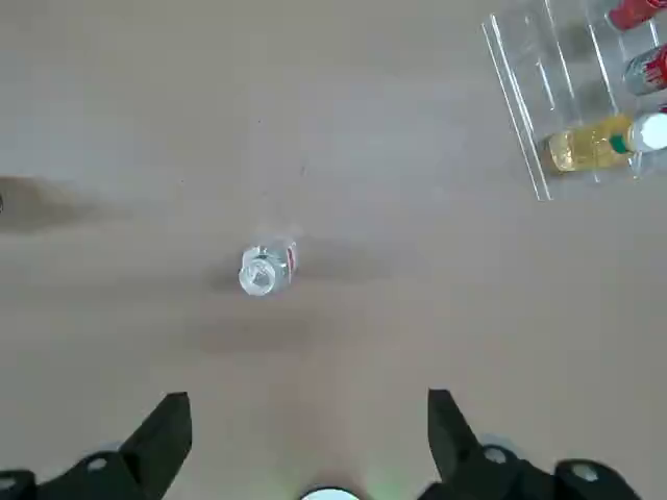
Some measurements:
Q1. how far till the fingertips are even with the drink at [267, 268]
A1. 31.4 cm

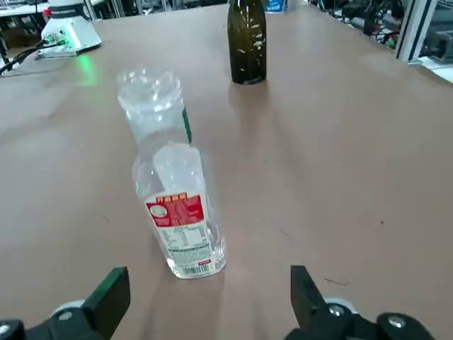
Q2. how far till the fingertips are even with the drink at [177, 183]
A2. 4.8 cm

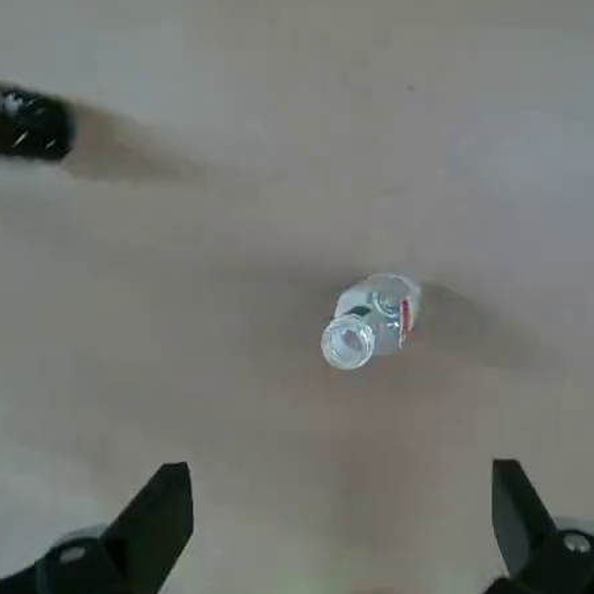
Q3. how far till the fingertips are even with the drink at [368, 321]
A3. 25.6 cm

